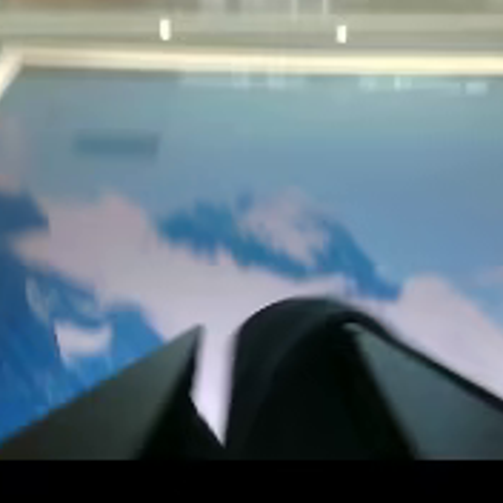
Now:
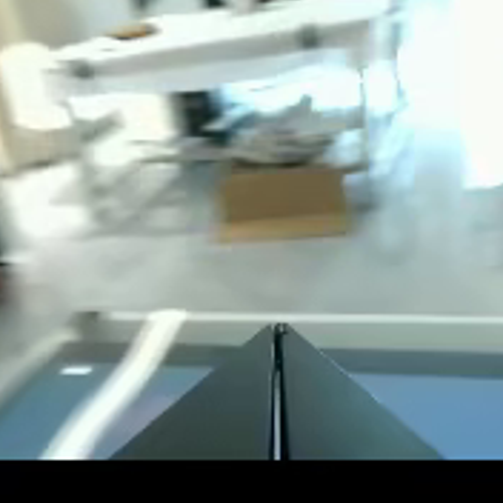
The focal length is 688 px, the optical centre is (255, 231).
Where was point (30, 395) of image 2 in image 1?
out of view
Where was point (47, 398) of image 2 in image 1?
out of view
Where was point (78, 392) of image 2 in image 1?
out of view
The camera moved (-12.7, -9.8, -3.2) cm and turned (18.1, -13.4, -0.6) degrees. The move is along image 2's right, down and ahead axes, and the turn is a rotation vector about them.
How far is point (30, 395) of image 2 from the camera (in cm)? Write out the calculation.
Same point in image 1: out of view, so can't triangulate
Estimated depth ~ 90.7 cm
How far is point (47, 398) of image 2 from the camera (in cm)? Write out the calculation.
Same point in image 1: out of view, so can't triangulate
Estimated depth ~ 89.3 cm
